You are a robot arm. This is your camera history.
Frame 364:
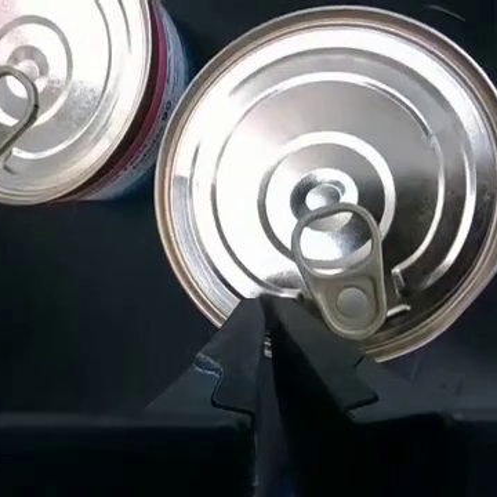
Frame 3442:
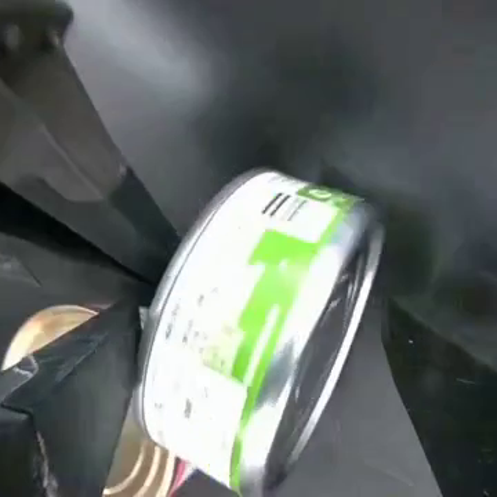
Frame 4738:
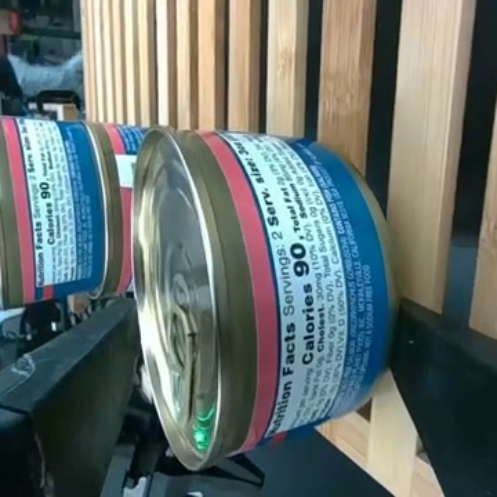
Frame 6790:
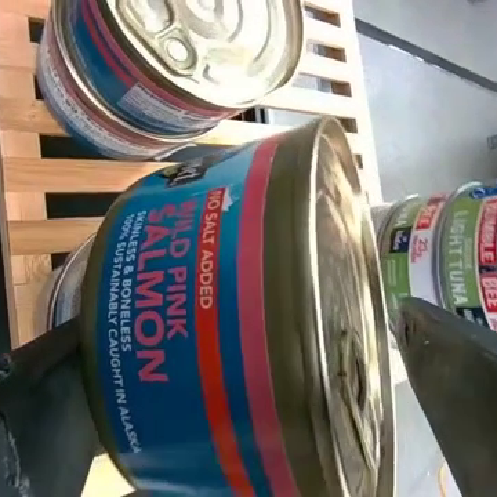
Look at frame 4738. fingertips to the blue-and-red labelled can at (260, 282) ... 0.024m
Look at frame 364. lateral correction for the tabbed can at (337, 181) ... Right
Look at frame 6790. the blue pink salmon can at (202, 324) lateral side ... Left
